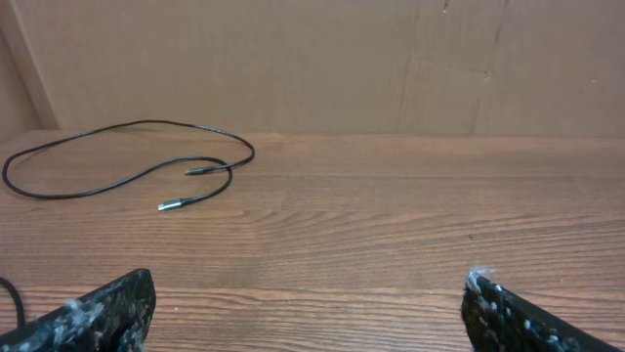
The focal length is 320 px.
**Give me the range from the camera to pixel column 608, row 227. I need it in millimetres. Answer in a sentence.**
I'd say 380 millimeters.

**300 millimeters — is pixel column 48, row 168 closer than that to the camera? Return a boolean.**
false

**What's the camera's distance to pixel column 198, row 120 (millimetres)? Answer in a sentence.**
The camera is 618 millimeters from pixel column 198, row 120.

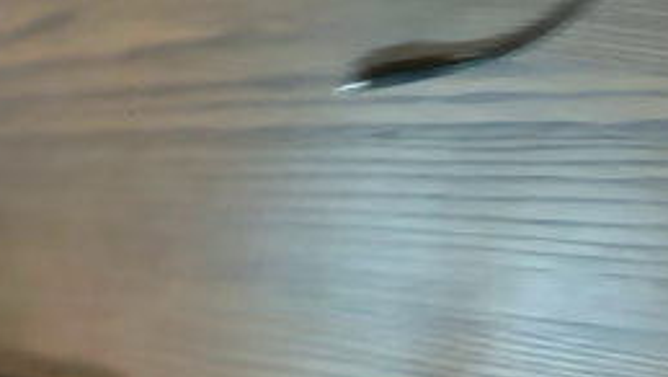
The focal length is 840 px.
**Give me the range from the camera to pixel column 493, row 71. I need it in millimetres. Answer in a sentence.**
I'd say 307 millimeters.

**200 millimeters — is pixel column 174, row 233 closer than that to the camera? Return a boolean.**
false

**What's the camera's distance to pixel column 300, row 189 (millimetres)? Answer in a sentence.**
The camera is 352 millimeters from pixel column 300, row 189.

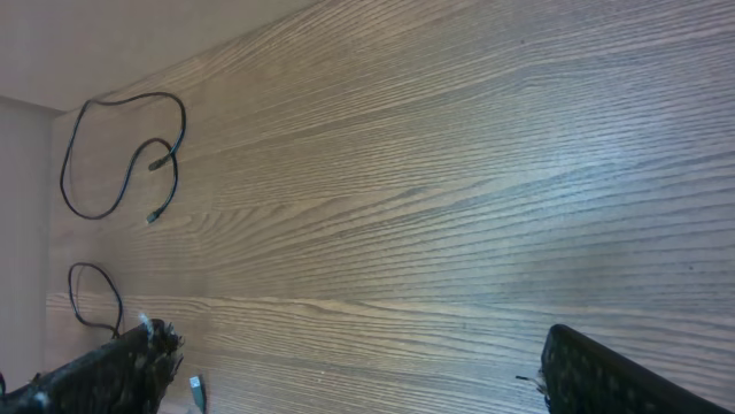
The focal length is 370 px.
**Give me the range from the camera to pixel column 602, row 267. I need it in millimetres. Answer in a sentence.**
I'd say 312 millimeters.

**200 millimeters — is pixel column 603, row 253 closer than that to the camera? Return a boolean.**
false

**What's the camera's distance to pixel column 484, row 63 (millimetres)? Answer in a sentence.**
The camera is 372 millimeters from pixel column 484, row 63.

